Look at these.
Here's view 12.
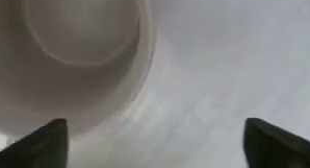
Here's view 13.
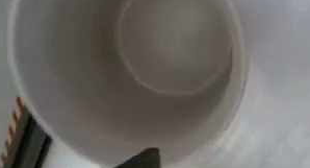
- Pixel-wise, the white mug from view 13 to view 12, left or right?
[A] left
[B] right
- [A] left
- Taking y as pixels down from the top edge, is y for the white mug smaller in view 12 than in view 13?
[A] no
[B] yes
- [B] yes
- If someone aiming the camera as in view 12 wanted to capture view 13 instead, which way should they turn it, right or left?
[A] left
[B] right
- [A] left
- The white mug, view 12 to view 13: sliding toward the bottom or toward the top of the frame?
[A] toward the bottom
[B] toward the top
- [A] toward the bottom
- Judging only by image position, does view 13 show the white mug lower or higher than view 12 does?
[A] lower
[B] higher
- [A] lower
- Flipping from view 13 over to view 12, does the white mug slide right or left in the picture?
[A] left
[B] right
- [A] left
